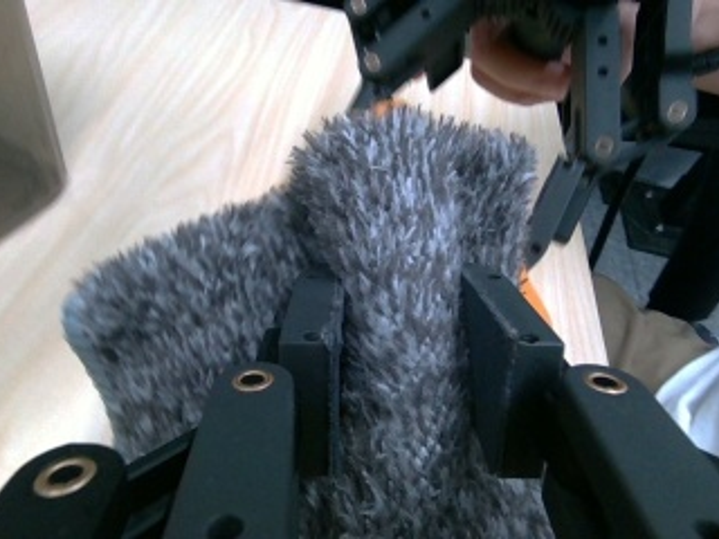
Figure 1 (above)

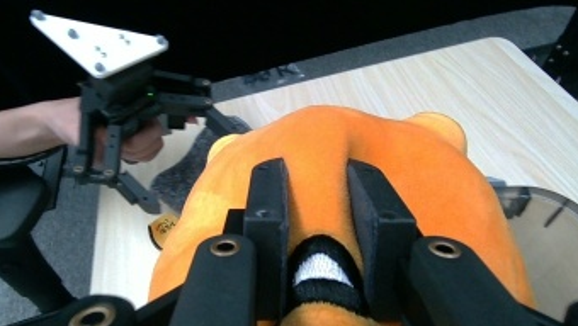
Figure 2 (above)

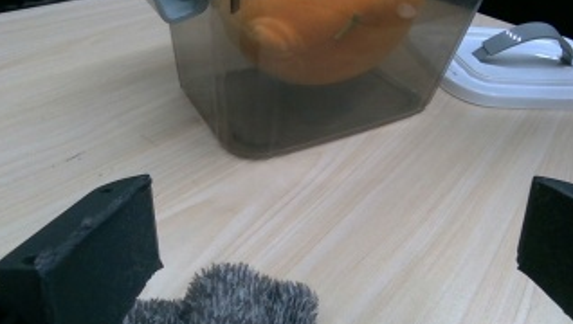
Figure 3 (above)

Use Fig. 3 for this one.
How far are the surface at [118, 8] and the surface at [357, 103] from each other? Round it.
0.32 meters.
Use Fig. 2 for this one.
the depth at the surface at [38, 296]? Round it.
0.54 meters.
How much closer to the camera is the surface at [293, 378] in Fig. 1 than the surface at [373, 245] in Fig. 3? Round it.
0.15 meters.
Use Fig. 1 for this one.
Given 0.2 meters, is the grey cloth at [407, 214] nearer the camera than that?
Yep.
